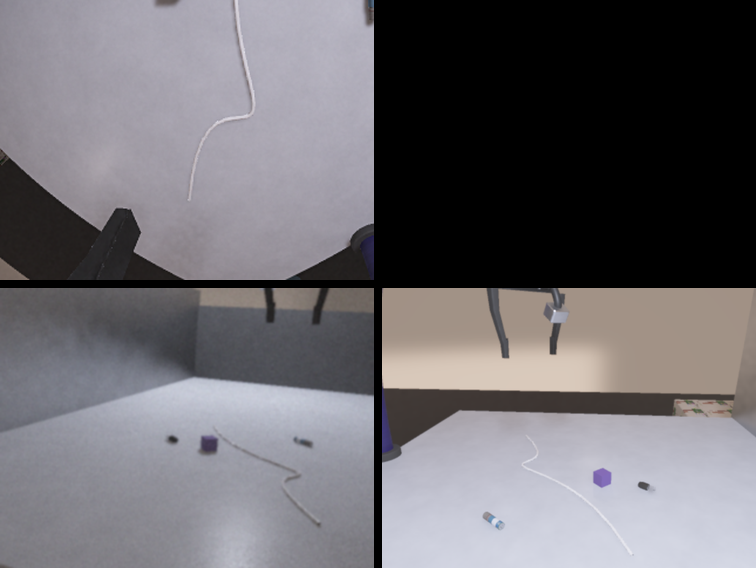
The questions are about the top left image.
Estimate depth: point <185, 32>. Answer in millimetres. Point <185, 32> sits about 334 millimetres away.
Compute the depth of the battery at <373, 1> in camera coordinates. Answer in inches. About 9.4 inches.
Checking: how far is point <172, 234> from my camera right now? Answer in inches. 21.4 inches.
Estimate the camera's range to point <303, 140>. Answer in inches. It's about 14.7 inches away.
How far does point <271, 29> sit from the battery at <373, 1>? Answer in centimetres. approx 14.2 centimetres
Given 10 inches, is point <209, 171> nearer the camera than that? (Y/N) N
